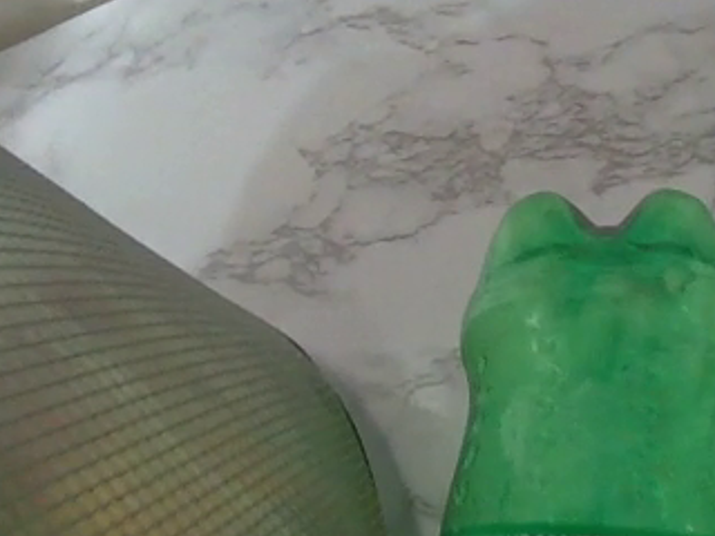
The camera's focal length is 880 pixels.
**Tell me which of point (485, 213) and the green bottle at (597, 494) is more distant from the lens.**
It's point (485, 213).

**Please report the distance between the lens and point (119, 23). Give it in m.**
It's about 0.425 m away.

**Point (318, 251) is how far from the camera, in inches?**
About 11.3 in from the camera.

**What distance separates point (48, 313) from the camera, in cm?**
It's roughly 14.8 cm from the lens.

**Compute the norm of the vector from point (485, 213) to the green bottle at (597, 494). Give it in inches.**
It comes to 5.0 in.

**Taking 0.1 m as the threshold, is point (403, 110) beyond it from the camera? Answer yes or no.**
Yes.

